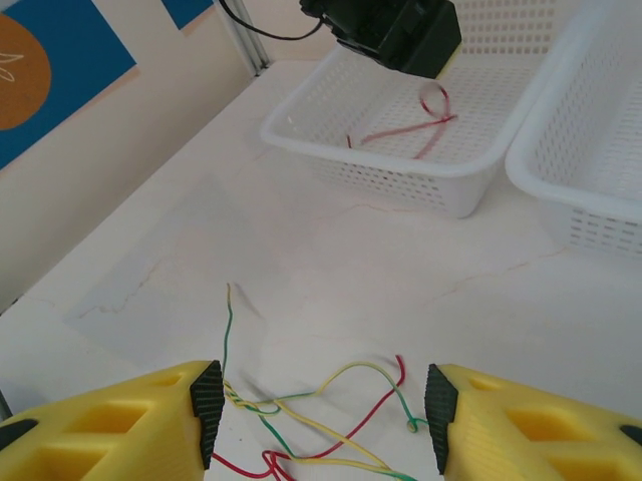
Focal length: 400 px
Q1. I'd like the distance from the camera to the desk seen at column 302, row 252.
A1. Its depth is about 445 millimetres.

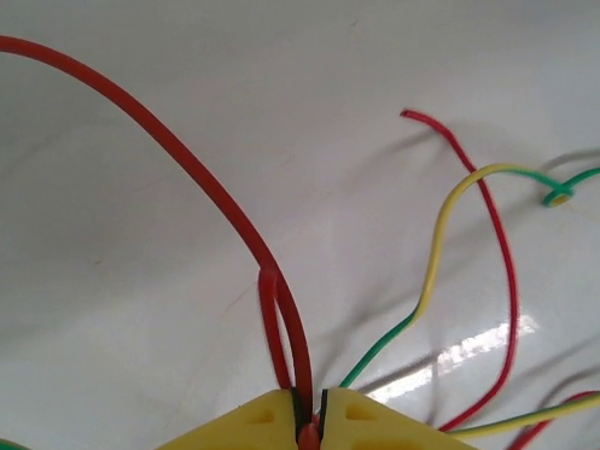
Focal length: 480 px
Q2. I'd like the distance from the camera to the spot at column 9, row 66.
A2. Its depth is about 145 millimetres.

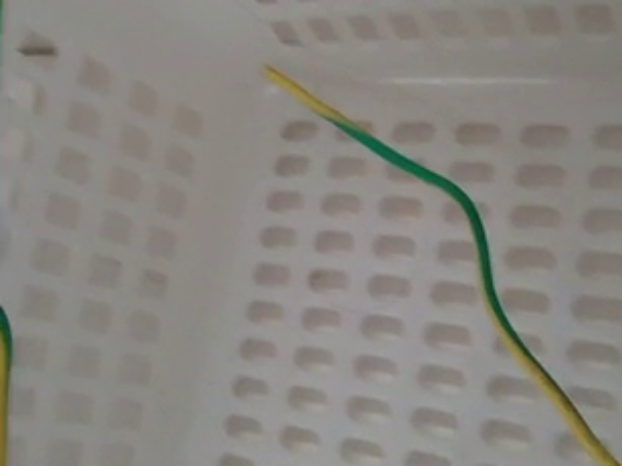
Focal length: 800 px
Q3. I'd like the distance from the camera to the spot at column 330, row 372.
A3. Its depth is about 181 millimetres.

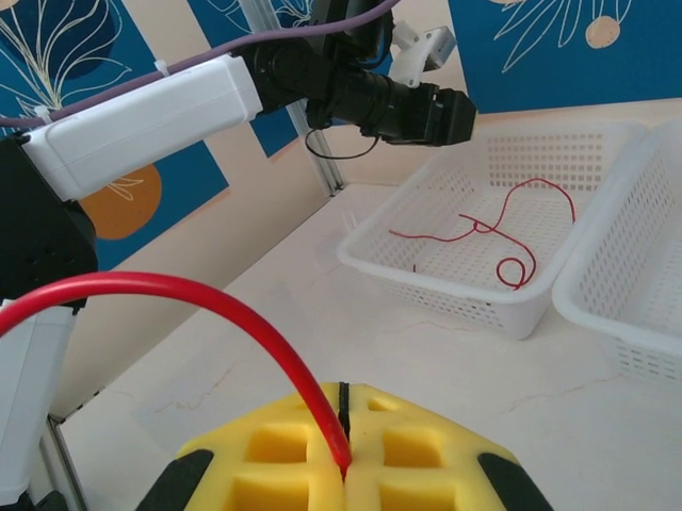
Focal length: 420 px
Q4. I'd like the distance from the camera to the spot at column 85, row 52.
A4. Its depth is about 641 millimetres.

